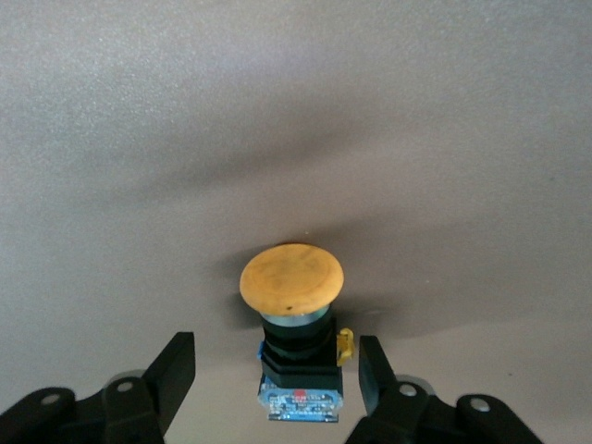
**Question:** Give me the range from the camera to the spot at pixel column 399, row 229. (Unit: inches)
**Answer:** 5.6 inches

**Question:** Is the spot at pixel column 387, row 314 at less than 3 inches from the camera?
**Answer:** no

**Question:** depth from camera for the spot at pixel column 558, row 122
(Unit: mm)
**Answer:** 117 millimetres

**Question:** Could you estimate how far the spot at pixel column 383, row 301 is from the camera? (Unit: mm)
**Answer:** 158 millimetres

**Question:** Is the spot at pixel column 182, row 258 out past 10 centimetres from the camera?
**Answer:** yes

